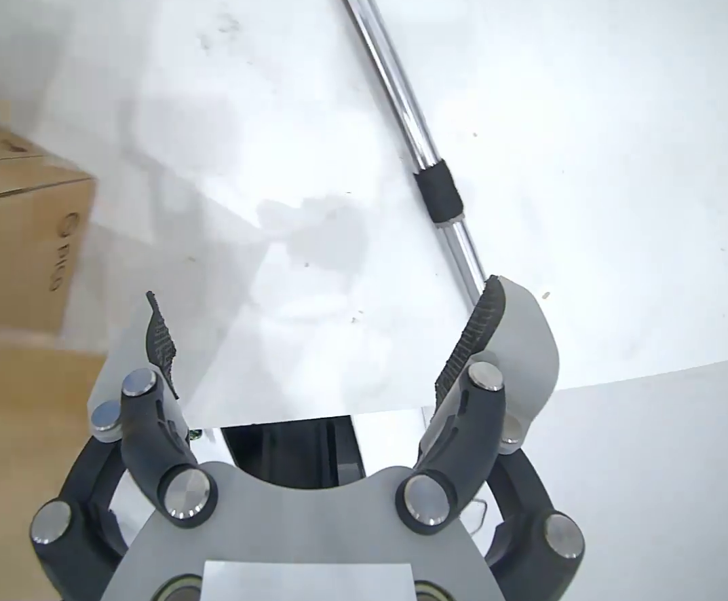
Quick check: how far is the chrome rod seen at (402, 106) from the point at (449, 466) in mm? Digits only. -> 168
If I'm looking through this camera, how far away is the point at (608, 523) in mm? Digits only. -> 1530
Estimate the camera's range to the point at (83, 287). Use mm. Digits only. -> 222
